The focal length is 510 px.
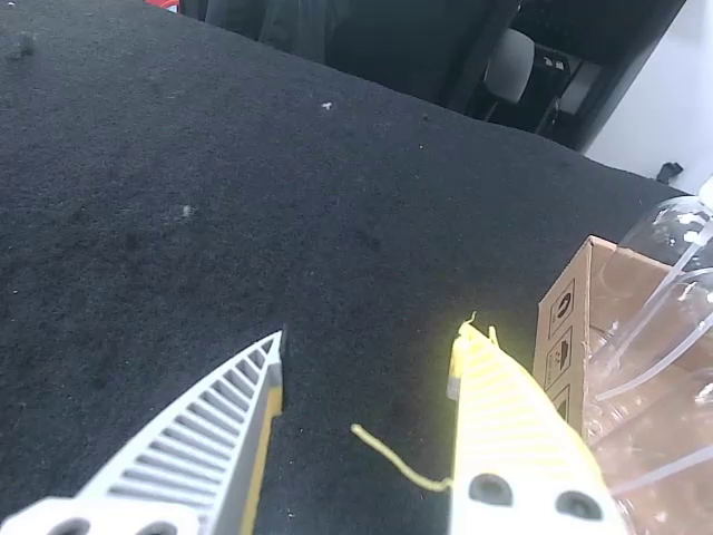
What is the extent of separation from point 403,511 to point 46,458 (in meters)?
0.161

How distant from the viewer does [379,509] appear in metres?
0.236

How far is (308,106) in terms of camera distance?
470 mm

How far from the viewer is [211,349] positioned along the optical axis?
273mm

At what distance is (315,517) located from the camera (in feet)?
0.747

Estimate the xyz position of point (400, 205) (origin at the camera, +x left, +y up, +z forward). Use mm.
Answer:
(-44, 44, 395)

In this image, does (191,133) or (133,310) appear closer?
(133,310)

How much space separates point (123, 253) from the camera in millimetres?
306

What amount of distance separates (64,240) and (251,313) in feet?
0.398

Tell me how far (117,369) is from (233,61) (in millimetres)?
349

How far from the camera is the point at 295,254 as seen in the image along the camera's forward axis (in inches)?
13.18

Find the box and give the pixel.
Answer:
(563, 333)

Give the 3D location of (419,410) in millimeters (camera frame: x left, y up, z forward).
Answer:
(-41, -80, 275)

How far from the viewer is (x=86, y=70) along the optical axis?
0.434 metres

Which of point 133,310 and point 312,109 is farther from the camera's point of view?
point 312,109

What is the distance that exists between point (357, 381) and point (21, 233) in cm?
21.6

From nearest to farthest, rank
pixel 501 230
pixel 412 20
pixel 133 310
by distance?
pixel 133 310 < pixel 501 230 < pixel 412 20

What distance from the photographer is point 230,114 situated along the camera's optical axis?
17.09 inches
